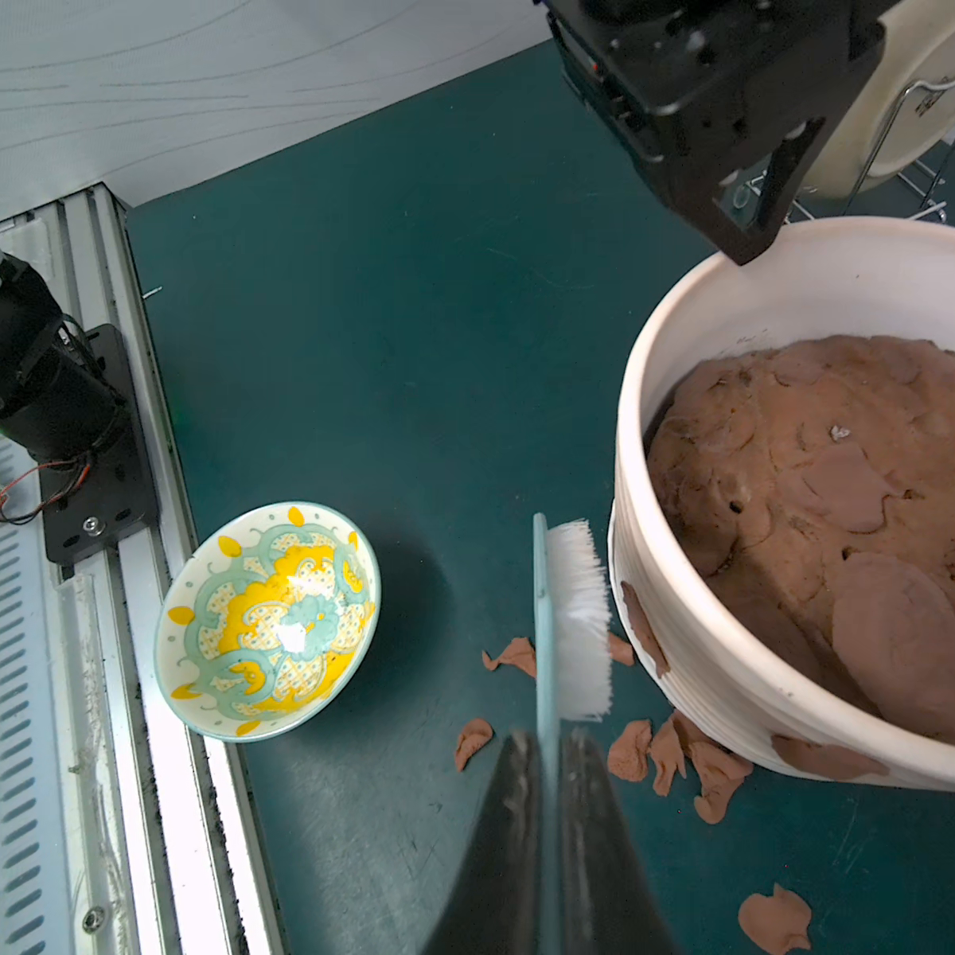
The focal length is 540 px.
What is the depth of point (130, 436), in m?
0.41
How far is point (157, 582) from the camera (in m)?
0.37
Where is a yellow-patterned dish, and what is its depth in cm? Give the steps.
Pixel: (269, 618)
Endpoints: (188, 561), (346, 682)
Span in the image = sqrt((346 - 188)^2 + (682 - 561)^2) = 199 px
Real span: about 11.2 cm
Distance from the camera = focal length * real span / span in the image = 540 * 11.2 / 199 = 30.4 cm
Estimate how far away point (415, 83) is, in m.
0.63
